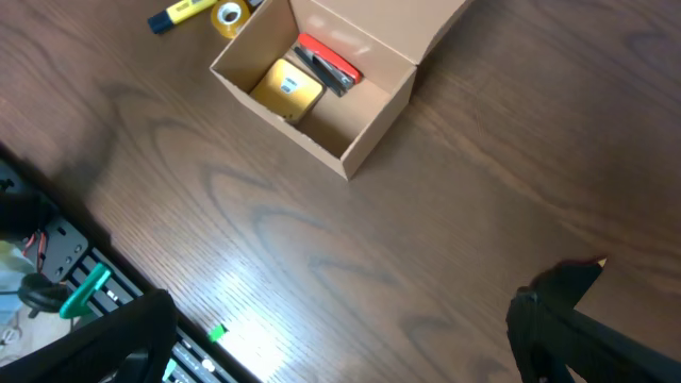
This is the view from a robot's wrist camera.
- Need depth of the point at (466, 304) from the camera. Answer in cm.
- 41.4 cm.
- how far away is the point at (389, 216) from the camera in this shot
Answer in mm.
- I'd say 441 mm.
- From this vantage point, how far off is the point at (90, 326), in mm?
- The camera is 72 mm from the point at (90, 326).
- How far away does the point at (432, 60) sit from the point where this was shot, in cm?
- Estimated at 47.2 cm.
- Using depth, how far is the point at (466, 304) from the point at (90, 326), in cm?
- My estimate is 41.5 cm.
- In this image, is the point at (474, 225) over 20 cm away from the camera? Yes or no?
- yes
